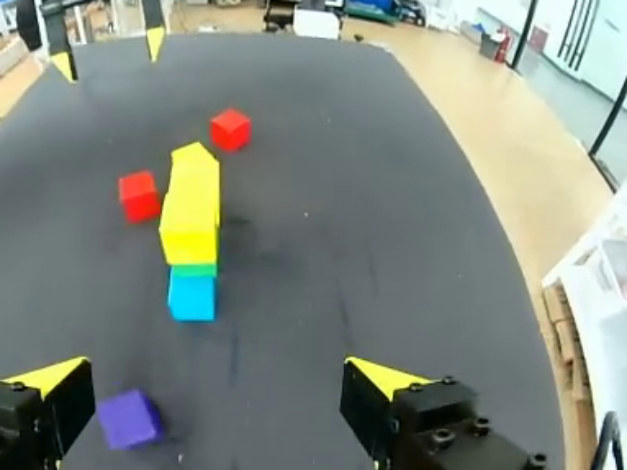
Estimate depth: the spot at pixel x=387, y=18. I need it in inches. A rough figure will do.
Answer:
Maybe 129 in.
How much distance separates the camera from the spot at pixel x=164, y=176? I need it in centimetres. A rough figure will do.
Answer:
It's 32 cm away.
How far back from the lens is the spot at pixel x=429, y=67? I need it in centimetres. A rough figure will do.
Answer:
264 cm.
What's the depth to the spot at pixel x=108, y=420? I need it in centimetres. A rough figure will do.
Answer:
It's about 15 cm away.
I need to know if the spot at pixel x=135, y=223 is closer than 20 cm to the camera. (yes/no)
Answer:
No.
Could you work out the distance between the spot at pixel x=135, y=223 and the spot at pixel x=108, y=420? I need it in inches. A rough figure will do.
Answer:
It comes to 7 in.
